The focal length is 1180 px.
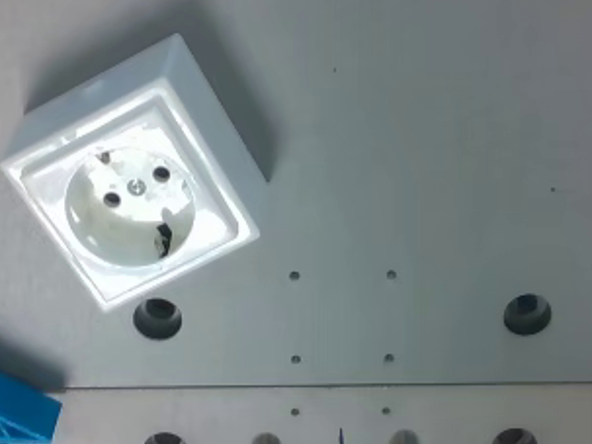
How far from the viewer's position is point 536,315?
447 mm

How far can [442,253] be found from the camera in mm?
436

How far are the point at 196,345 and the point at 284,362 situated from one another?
0.034 m

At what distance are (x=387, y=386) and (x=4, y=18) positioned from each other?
0.630ft

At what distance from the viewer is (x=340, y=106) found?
0.413 metres

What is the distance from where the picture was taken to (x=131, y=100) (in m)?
0.365

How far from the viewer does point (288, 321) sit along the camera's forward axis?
44.7 cm

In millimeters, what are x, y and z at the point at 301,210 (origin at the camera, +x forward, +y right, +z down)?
(428, 2, -4)

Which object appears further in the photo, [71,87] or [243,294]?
[243,294]

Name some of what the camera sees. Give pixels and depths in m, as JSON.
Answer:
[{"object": "white socket", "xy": [137, 200], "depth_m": 0.392}]

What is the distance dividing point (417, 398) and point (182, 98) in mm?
161

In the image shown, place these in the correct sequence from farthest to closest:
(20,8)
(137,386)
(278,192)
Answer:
(137,386) → (278,192) → (20,8)

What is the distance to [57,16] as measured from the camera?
39.9 centimetres

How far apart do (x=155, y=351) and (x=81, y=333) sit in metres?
0.028

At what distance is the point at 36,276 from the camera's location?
1.437 ft

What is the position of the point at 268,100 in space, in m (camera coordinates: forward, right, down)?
(0.411, -0.010, -0.041)

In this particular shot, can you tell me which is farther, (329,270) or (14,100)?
(329,270)

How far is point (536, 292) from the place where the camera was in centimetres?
44.3
